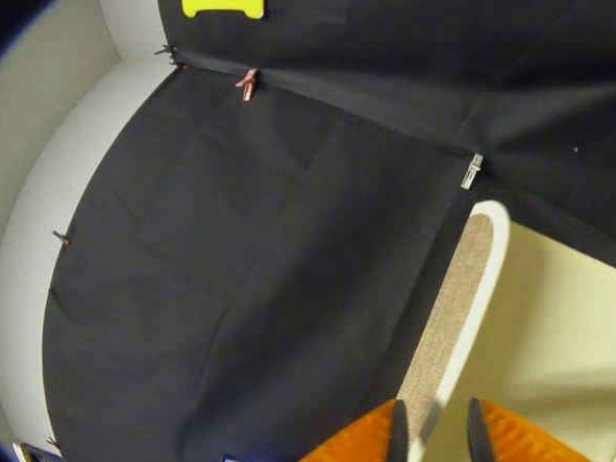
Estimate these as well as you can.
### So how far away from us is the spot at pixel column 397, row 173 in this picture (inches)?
Somewhere near 36.7 inches.

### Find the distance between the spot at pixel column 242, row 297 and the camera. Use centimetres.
That's 88.7 centimetres.

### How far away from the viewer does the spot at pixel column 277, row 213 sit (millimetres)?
Approximately 956 millimetres.

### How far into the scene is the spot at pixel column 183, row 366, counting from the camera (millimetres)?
That's 850 millimetres.

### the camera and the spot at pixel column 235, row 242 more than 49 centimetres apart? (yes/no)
Yes

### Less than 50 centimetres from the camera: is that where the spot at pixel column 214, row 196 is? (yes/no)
No

